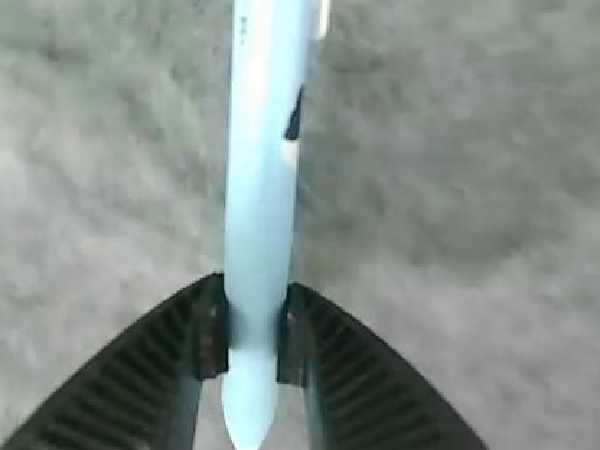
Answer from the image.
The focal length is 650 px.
The estimated depth of the light-blue pen at [268, 68] from the camera is 10.3cm.
Point [35, 374] appears at a camera distance of 16.4cm.
The depth of point [485, 263] is 14.4cm.
The direct distance between the light-blue pen at [268, 68] and point [35, 374] works out to 10.6cm.
Point [250, 312] is at a depth of 12.5cm.
The range from the camera to point [26, 230] is 14.5cm.
From the look of it, point [534, 439] is 16.7cm from the camera.
